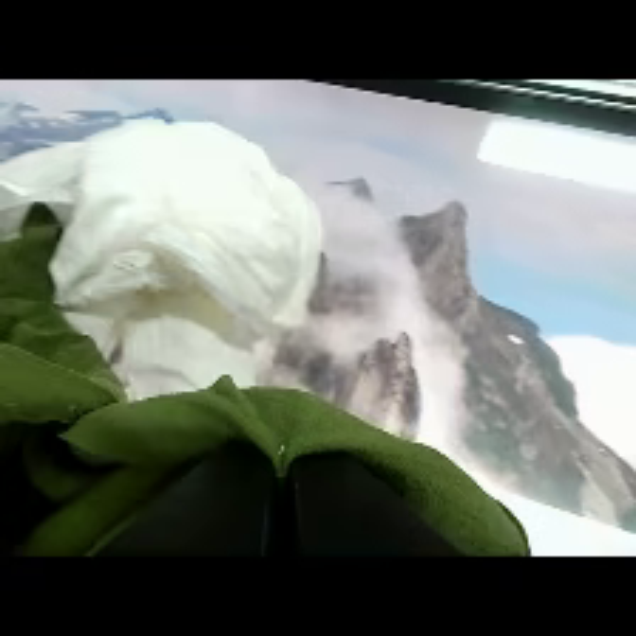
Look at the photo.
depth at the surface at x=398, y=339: 0.689 meters
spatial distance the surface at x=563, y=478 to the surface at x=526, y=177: 0.397 meters
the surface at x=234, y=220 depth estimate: 0.694 meters
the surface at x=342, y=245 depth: 0.762 meters
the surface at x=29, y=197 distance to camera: 0.769 meters
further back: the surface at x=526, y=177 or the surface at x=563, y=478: the surface at x=526, y=177
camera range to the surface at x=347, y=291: 0.729 meters
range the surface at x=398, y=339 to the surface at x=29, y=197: 0.460 meters
